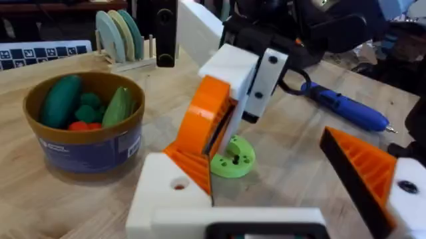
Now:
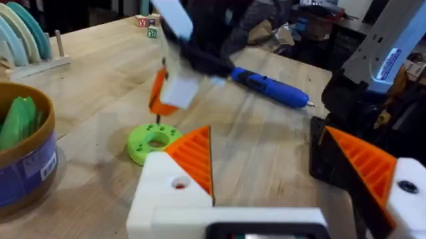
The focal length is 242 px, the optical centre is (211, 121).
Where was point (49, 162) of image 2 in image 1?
[134, 144]
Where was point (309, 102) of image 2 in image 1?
[388, 127]
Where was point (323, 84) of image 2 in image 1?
[408, 109]
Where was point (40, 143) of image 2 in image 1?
[132, 125]
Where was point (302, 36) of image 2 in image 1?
[388, 56]
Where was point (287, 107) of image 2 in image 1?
[361, 130]
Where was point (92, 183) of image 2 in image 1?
hidden
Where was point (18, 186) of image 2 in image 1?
[111, 158]
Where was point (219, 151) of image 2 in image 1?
[281, 161]
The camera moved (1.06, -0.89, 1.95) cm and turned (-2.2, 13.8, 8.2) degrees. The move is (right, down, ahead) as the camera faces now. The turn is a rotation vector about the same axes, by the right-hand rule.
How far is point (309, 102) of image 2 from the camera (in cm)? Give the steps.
Match in image 1: (388, 127)
Lens distortion: small
Corrected for the turn = (388, 127) rotated by (2.2, -13.8, -8.2) degrees = (310, 99)
Disparity in y = 99 − 102 = -3 px, too small to triangulate
Depth ≈ 63.5 cm
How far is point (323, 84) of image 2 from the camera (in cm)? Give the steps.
Match in image 1: (408, 109)
Lens distortion: small
Corrected for the turn = (408, 109) rotated by (2.2, -13.8, -8.2) degrees = (323, 82)
Disparity in y = 82 − 84 = -2 px, too small to triangulate
Depth ≈ 76.6 cm
